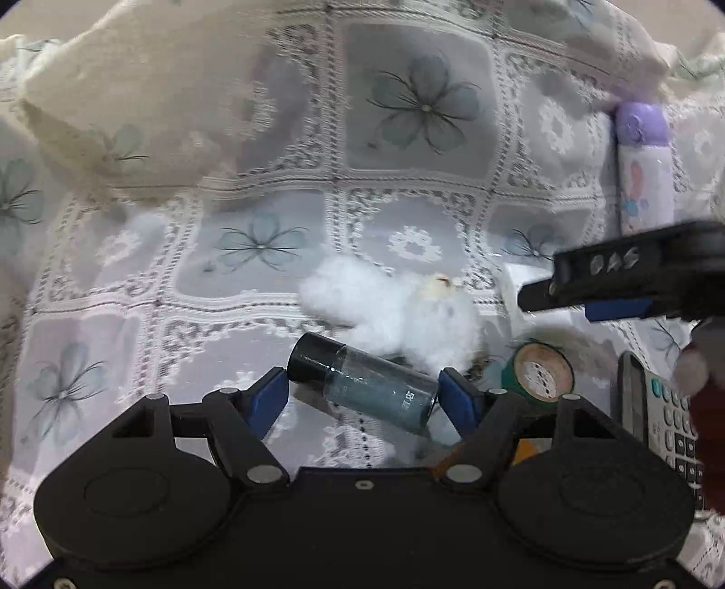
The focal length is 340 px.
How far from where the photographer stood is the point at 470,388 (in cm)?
11.2

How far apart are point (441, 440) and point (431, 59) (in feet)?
0.718

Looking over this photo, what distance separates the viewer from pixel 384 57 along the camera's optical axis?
171 millimetres

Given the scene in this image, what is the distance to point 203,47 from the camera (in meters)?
0.149

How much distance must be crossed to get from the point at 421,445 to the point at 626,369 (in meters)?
0.149

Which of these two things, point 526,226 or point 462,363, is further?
point 526,226

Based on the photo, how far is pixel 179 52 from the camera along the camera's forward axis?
0.144 meters

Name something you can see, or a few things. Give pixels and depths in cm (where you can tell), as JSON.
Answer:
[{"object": "fluffy plush toy", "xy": [394, 312], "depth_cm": 17.1}, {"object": "tape roll", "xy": [538, 371], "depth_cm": 18.0}, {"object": "lace tablecloth", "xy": [253, 149]}, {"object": "calculator", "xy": [657, 417]}, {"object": "glass bottle", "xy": [363, 383]}]

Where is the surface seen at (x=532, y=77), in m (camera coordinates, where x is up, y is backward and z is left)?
(0.161, -0.189, -0.124)

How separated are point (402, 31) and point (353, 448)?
0.238m

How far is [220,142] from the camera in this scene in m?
0.213

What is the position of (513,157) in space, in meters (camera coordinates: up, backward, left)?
(0.102, -0.218, -0.110)

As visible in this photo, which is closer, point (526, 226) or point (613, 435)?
point (613, 435)

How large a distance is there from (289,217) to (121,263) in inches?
5.46

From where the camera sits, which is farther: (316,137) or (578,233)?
(578,233)

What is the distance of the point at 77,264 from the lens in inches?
7.55

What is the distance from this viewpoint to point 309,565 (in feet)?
0.122

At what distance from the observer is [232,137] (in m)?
0.210
